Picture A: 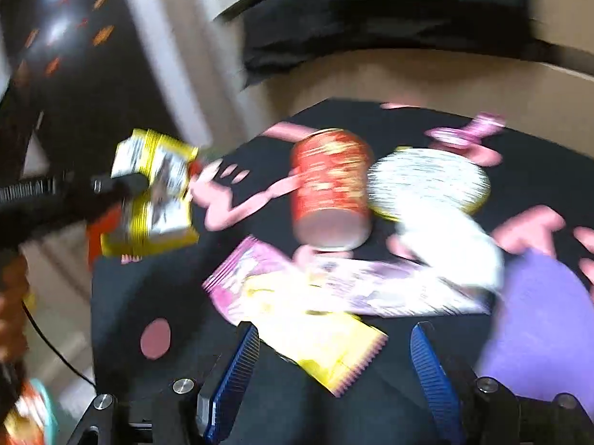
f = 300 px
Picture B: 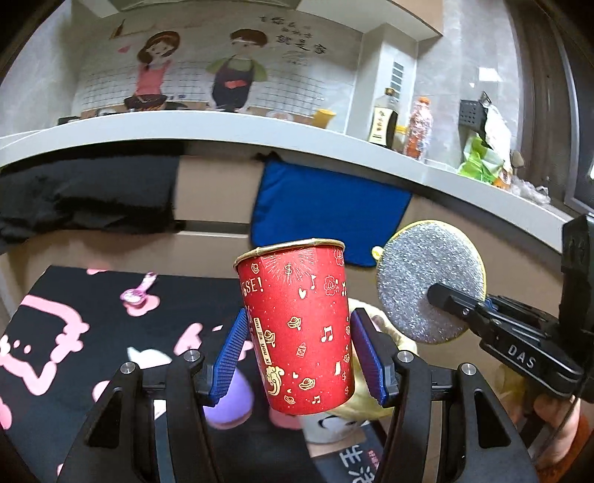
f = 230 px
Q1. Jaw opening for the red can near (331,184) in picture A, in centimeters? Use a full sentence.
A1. From the image, the width of the red can near (331,184) in picture A is estimated at 5.4 centimeters.

